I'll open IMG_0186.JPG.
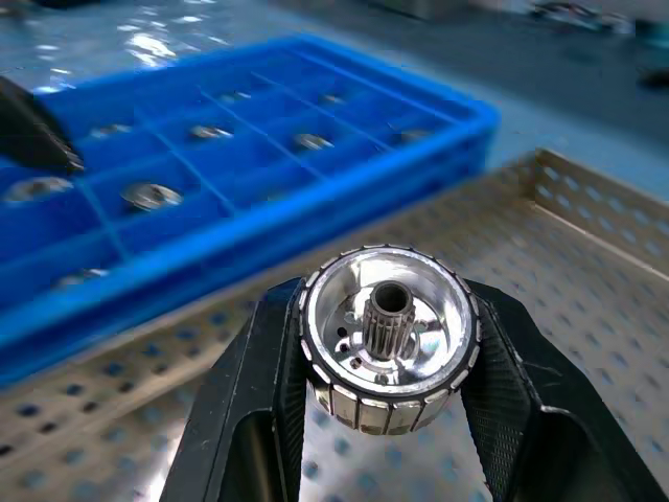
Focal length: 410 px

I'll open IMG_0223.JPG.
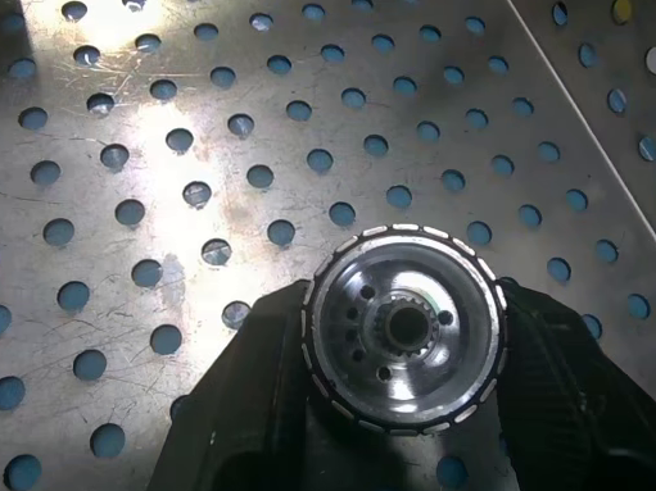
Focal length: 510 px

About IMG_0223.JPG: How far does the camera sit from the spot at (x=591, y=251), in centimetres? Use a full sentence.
The spot at (x=591, y=251) lies at roughly 11.9cm from the camera.
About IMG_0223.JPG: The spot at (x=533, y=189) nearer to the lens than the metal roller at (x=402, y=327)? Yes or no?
No.
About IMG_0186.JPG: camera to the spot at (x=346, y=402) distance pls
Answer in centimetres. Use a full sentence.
The depth of the spot at (x=346, y=402) is 7.1cm.
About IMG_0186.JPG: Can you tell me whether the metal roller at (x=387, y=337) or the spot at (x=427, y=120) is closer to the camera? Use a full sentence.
Between the spot at (x=427, y=120) and the metal roller at (x=387, y=337), the nearer to the camera turns out to be the metal roller at (x=387, y=337).
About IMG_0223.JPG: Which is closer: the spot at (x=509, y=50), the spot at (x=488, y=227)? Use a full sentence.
Comparing the spot at (x=509, y=50) and the spot at (x=488, y=227), the smaller distance from the camera belongs to the spot at (x=488, y=227).
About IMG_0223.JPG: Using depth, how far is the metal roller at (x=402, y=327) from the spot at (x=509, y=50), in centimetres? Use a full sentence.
The estimated distance from the spot at (x=509, y=50) to the metal roller at (x=402, y=327) is 9.1cm.
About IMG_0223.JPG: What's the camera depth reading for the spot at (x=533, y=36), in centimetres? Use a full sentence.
From the lens, the spot at (x=533, y=36) is about 14.2cm away.
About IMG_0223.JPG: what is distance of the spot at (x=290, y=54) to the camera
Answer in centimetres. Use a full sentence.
The spot at (x=290, y=54) sits 13.1cm from the camera.
